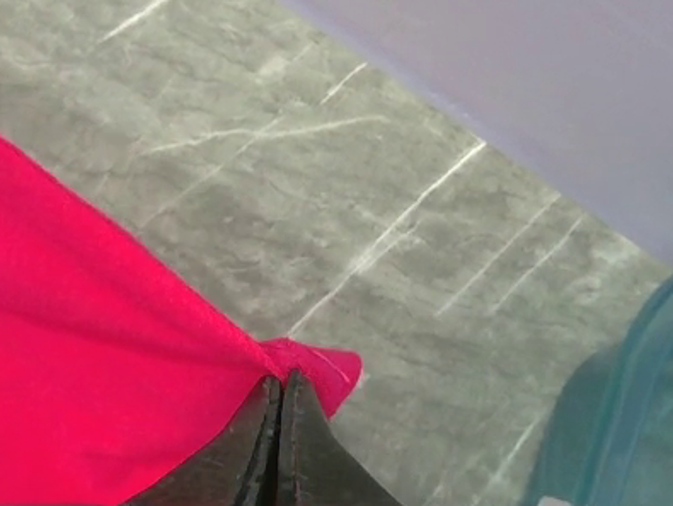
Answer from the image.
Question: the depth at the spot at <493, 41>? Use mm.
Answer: roughly 285 mm

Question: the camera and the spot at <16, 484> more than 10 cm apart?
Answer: yes

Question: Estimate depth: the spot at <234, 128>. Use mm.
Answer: roughly 302 mm

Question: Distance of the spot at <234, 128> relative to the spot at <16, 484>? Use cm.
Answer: roughly 17.3 cm

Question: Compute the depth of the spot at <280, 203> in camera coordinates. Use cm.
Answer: roughly 30.1 cm

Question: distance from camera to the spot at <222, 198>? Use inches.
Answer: roughly 11.6 in

